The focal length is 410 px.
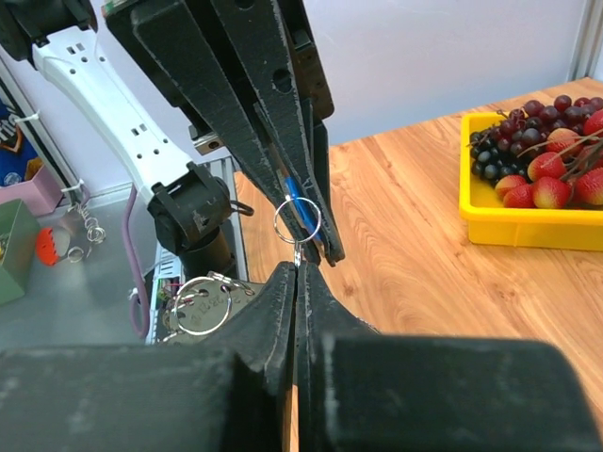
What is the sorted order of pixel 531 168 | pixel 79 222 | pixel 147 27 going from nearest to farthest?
pixel 147 27 < pixel 531 168 < pixel 79 222

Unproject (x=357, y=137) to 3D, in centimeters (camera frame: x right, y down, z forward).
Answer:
(11.2, -17.8, 80.8)

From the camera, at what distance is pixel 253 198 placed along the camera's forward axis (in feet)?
2.196

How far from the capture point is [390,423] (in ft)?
0.100

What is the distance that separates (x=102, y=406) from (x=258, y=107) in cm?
14.5

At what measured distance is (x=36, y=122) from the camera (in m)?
0.660

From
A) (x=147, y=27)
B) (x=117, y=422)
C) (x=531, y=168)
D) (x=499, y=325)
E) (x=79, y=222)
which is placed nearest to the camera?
(x=117, y=422)

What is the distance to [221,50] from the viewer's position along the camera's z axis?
15.0cm

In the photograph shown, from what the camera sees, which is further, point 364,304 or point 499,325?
point 364,304

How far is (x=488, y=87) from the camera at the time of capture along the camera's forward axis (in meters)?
0.799

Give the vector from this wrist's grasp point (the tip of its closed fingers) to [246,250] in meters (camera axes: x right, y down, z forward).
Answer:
(-0.070, 0.017, 0.423)

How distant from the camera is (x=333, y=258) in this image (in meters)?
0.181

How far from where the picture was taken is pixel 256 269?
540 millimetres

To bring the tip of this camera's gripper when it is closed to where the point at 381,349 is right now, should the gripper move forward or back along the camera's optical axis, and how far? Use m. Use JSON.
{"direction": "back", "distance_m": 0.115}

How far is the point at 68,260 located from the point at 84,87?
0.319m

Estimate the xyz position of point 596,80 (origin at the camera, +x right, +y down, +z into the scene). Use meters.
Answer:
(0.556, -0.274, 0.759)

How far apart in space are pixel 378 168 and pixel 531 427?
660 mm

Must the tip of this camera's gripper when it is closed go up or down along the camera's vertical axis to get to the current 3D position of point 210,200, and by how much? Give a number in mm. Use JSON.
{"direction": "up", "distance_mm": 46}

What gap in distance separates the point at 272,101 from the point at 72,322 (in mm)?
495

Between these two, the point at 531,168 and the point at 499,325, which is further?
the point at 531,168

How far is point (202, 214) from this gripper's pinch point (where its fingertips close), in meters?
0.313

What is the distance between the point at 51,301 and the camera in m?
0.557

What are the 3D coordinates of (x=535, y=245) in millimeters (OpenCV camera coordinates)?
(274, 23, 474)

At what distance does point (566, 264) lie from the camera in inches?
17.87

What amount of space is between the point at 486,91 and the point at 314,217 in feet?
2.532

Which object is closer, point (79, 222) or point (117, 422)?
point (117, 422)

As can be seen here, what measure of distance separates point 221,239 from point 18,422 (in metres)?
0.484
